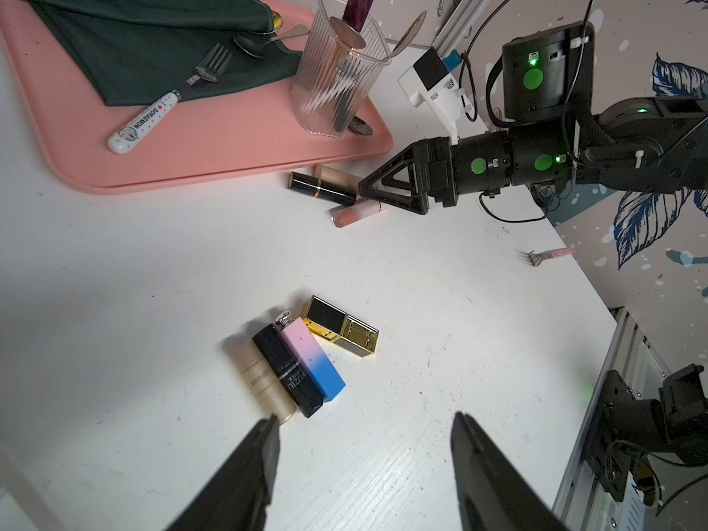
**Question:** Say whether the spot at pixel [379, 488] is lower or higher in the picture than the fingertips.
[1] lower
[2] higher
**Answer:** [1]

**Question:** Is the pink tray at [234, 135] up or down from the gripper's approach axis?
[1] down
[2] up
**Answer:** [2]

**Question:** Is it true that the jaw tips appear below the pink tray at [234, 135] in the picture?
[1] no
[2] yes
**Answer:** [2]

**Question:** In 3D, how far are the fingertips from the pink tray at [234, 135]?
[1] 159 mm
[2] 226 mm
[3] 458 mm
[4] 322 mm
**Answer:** [4]

